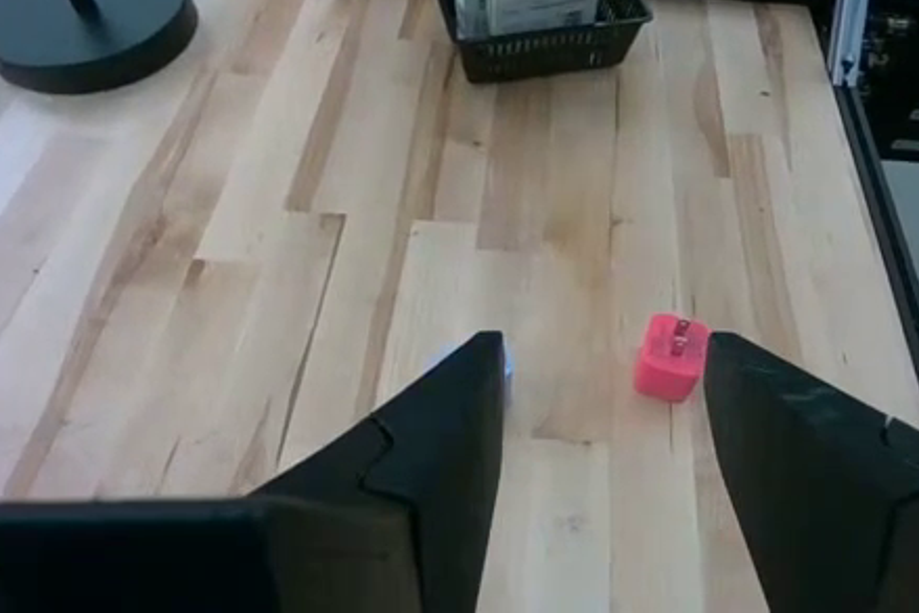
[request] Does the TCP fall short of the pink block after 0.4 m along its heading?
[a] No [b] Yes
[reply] [a]
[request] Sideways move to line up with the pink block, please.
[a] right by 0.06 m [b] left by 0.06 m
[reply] [a]
